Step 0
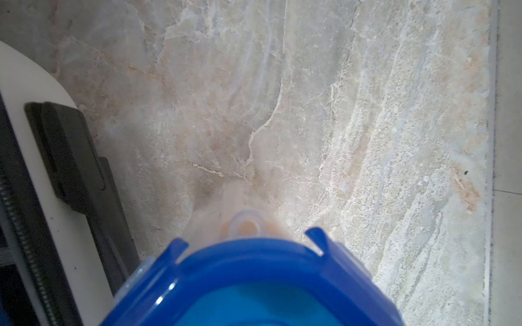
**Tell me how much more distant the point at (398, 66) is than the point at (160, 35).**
1.6 inches.

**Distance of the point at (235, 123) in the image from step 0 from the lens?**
7.4 inches.

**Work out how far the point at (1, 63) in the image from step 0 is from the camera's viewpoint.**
3.6 inches.

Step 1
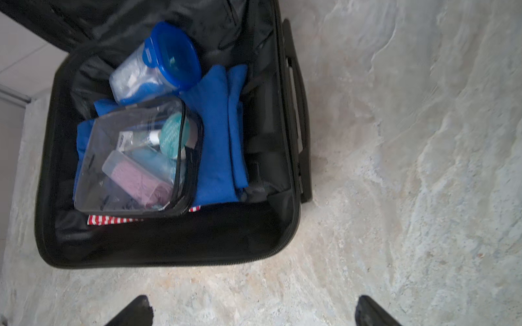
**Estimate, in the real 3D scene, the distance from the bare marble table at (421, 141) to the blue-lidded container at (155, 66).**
13.8 inches.

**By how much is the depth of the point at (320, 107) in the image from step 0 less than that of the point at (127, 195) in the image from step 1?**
2.9 inches.

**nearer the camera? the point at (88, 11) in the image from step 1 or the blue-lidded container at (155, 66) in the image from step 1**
The blue-lidded container at (155, 66) in the image from step 1.

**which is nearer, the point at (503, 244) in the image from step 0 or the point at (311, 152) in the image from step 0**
The point at (311, 152) in the image from step 0.

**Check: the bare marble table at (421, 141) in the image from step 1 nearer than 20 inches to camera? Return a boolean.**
True

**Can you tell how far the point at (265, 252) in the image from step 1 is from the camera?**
8.1 inches.

